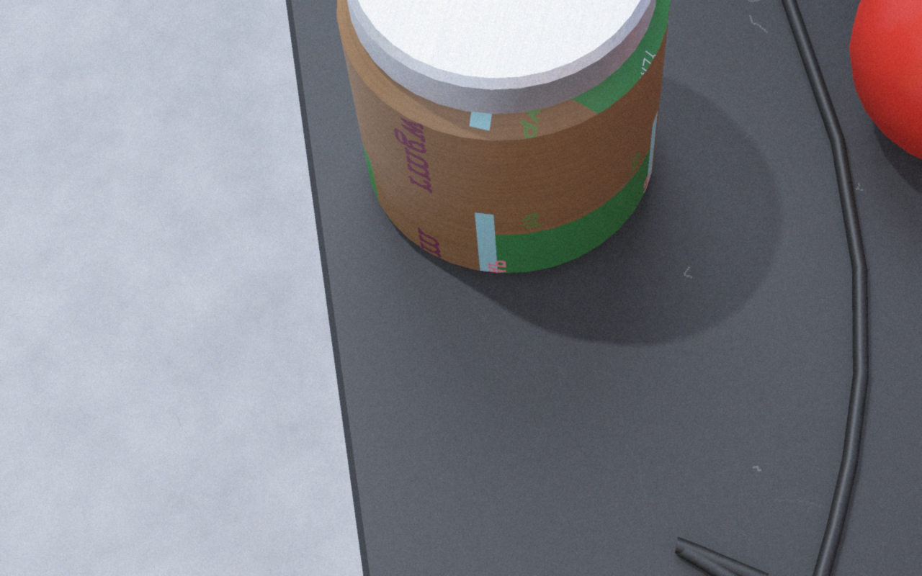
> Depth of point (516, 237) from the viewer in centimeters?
46.0 centimeters from the camera.
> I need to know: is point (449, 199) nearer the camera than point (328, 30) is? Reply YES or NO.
YES
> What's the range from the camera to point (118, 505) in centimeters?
About 130.0 centimeters.
